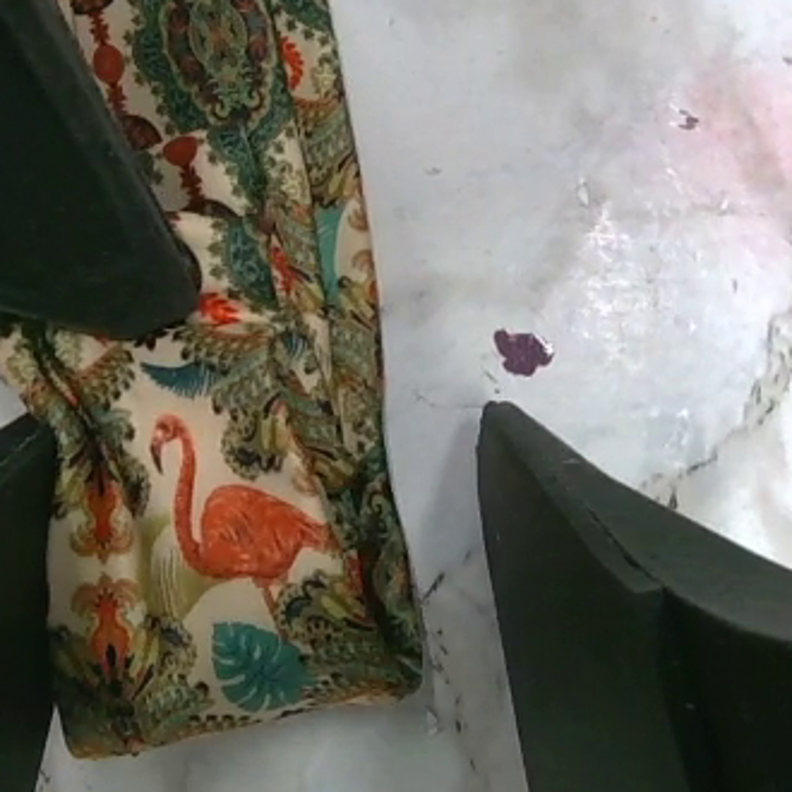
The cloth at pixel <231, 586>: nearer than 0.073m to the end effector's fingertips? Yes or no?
Yes.
